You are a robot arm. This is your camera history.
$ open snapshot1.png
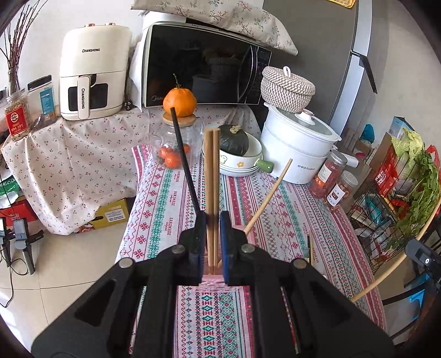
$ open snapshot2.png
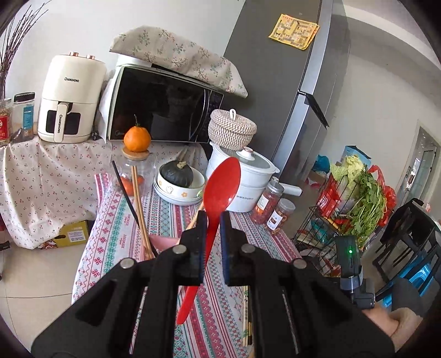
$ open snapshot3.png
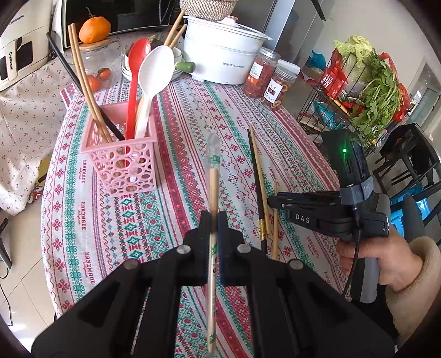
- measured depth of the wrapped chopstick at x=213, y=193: 0.130 metres.
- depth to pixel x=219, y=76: 0.392 metres.
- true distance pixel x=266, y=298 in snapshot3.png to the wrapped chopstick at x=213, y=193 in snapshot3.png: 0.091 metres.
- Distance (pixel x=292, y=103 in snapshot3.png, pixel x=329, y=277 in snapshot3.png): 1.412 metres.
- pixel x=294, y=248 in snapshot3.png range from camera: 0.214 metres.
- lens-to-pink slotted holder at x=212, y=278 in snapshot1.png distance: 0.153 metres.
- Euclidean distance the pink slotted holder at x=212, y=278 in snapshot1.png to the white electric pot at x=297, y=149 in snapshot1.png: 0.359 metres.
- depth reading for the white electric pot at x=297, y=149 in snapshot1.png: 0.385 metres.
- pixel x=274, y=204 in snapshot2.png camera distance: 0.507 metres.
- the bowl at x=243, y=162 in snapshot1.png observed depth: 0.399 metres.
